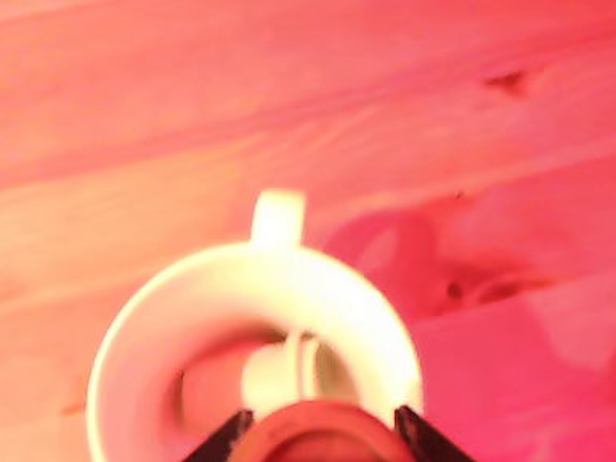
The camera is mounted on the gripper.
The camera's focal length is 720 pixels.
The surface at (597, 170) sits 29.2 cm from the camera.
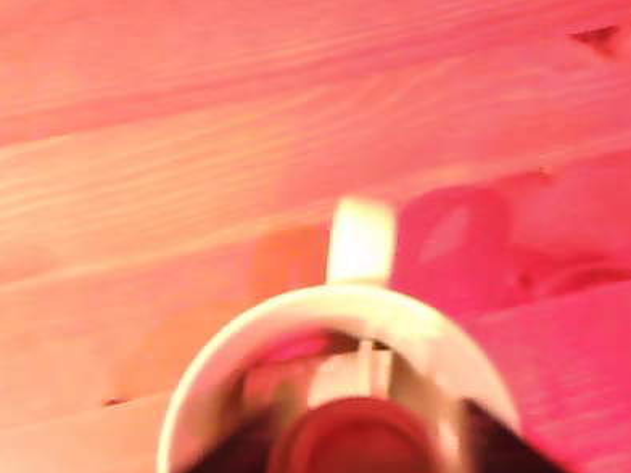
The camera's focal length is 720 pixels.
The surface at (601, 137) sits 26.3 cm from the camera.
